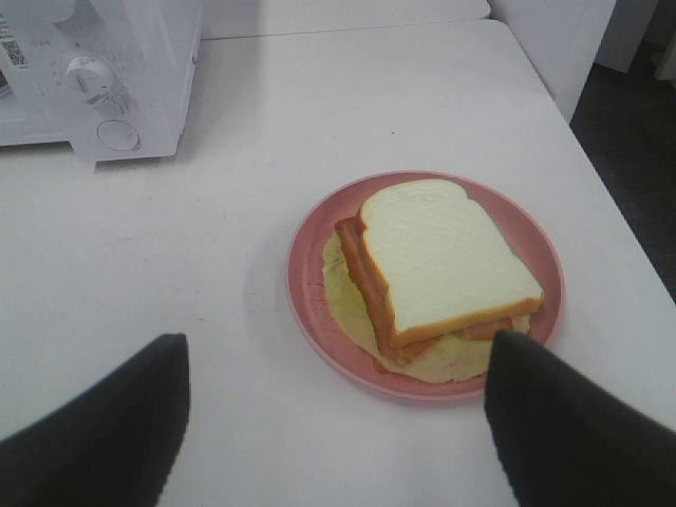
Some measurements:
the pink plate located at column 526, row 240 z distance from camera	17 in
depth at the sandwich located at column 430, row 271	15 in
